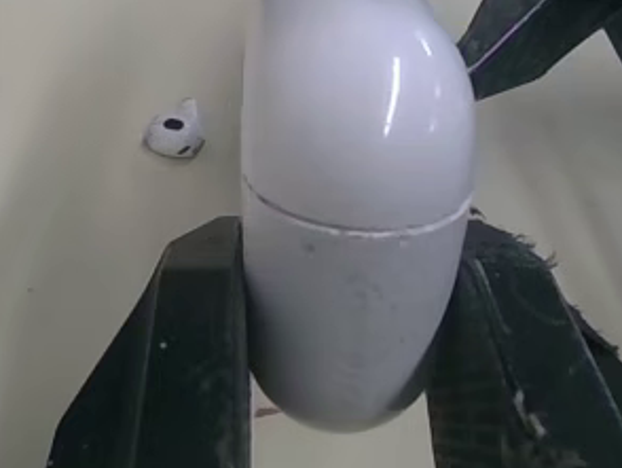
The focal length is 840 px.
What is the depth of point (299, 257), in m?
0.071
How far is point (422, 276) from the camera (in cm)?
7.1
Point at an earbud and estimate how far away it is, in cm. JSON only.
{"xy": [172, 136], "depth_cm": 23.3}
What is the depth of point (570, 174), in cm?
27.4
